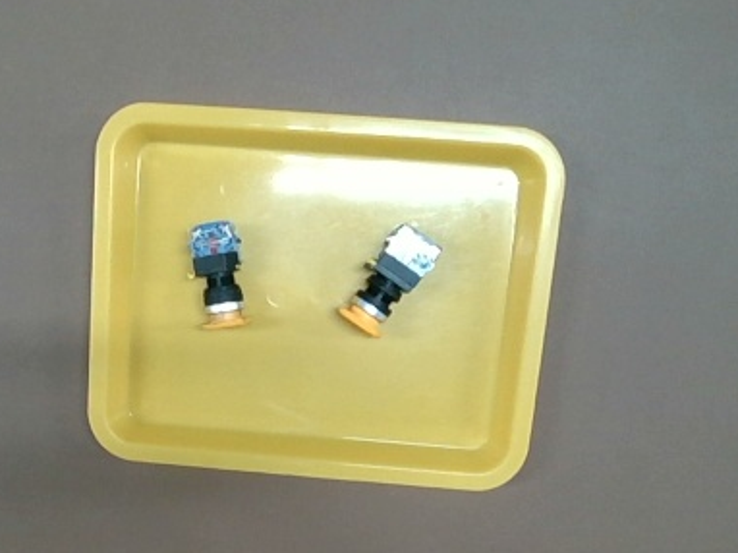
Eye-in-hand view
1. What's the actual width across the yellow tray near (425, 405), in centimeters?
33.2 cm
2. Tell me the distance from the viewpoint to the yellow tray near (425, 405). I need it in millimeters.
583 mm
